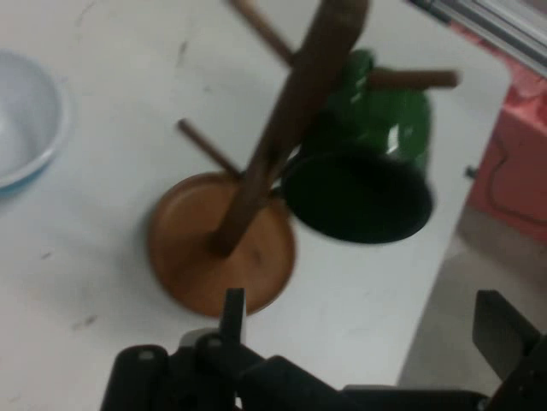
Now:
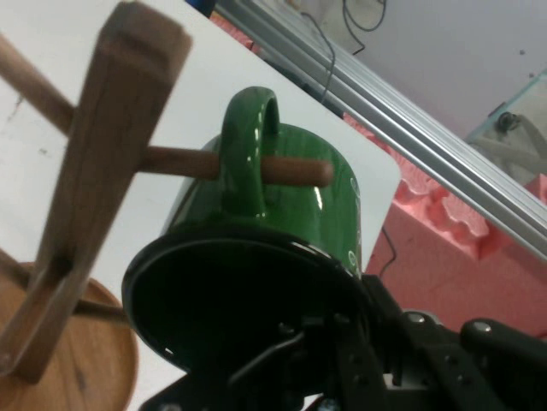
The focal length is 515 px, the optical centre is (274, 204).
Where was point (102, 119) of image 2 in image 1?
[317, 55]
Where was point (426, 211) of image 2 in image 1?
[537, 112]
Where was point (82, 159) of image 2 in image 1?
[299, 83]
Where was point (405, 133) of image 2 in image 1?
[514, 35]
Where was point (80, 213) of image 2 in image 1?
[291, 120]
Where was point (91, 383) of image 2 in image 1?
[266, 257]
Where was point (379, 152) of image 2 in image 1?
[489, 57]
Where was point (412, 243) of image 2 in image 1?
[523, 146]
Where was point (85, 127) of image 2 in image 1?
[305, 61]
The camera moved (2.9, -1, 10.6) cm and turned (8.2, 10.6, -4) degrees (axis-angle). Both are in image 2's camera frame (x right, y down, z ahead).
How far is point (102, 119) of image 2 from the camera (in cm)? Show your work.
In image 1: (317, 55)
Lens distortion: small
Corrected for the turn = (317, 55) rotated by (-8.2, -10.6, 4) degrees = (229, 132)
Parallax in x = 229 - 102 = 127 px
Pixels from centre = 229 - 274 = -45 px
Depth = (focal length * move right - pixels from centre * move ahead) / parallax = (515 * 2.9 - (-45) * 10.6) / 127 = (1493.5 - (-477)) / 127 = 1970.5 / 127 = 15.5 cm
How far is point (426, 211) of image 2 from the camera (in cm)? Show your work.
In image 1: (537, 112)
Lens distortion: small
Corrected for the turn = (537, 112) rotated by (-8.2, -10.6, 4) degrees = (426, 204)
Parallax in y = 204 - 211 = -7 px, too small to triangulate
Estimated depth ~ 108.8 cm
